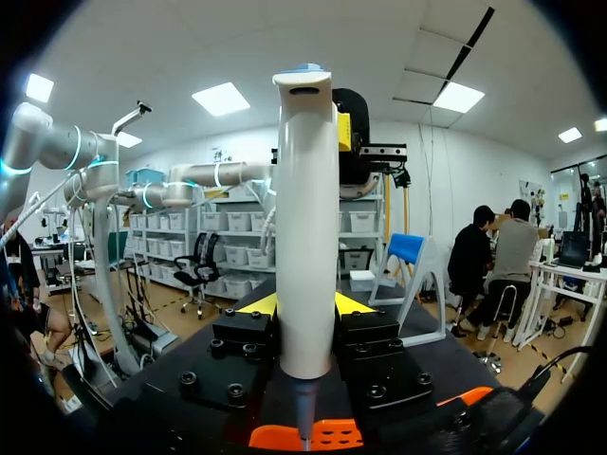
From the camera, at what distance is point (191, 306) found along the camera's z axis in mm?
2064

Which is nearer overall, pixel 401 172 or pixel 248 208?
pixel 401 172

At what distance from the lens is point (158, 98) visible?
1673 mm

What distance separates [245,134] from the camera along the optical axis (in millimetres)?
2932

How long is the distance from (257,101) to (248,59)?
82.5 cm

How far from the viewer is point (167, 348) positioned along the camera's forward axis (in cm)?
79.7

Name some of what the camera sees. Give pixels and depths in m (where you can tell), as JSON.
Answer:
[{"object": "orange bin", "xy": [327, 435]}, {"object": "pipette", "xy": [305, 218], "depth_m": 0.098}]

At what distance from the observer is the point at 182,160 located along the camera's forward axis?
312.7 cm

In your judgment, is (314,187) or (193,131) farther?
(193,131)

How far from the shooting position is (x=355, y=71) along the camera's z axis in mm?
1618

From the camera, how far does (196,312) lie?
76.23 inches

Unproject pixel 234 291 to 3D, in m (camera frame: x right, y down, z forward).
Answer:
(-0.912, 0.868, 2.291)

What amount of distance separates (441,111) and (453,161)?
0.834 metres

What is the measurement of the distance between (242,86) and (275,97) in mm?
459

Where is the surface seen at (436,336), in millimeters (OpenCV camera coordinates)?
(322, 286, 360)

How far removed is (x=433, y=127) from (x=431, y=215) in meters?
1.466

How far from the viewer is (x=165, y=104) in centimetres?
186.9

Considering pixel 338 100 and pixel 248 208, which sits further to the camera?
pixel 248 208
